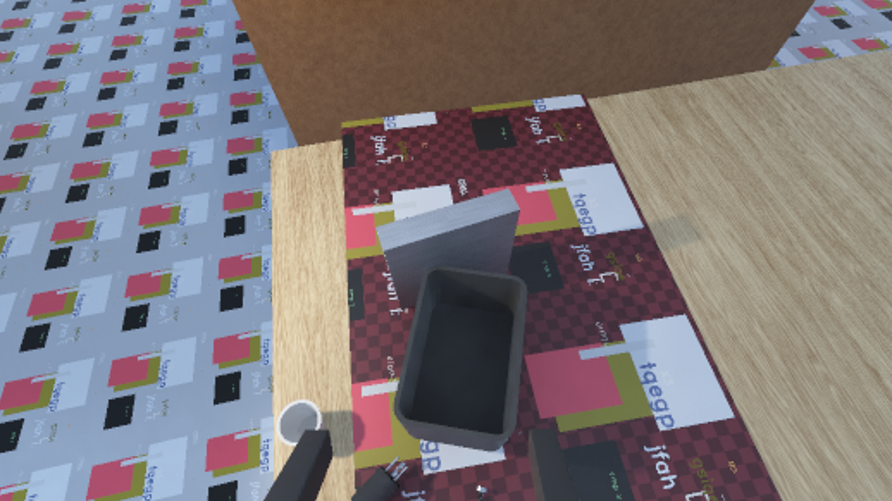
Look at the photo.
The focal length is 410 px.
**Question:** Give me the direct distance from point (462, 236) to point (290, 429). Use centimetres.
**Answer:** 27.3 cm

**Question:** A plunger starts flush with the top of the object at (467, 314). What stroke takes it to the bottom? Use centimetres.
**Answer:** 8.9 cm

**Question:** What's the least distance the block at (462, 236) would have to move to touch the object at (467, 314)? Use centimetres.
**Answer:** 0.6 cm

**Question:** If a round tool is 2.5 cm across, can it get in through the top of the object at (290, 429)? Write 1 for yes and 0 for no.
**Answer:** 1

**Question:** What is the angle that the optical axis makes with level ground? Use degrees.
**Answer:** 58 deg

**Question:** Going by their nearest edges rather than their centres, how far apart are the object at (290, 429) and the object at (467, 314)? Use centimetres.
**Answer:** 8.2 cm

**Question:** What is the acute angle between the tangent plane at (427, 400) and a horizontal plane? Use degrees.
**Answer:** 0 deg

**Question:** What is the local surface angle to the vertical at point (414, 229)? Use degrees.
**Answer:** 89 deg

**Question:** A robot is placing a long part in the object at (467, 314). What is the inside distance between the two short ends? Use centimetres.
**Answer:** 15.6 cm

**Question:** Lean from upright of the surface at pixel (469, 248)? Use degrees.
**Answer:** 0 deg

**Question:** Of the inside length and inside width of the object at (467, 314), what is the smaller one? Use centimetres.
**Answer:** 10.2 cm

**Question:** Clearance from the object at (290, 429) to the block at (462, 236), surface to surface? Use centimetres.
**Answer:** 14.5 cm

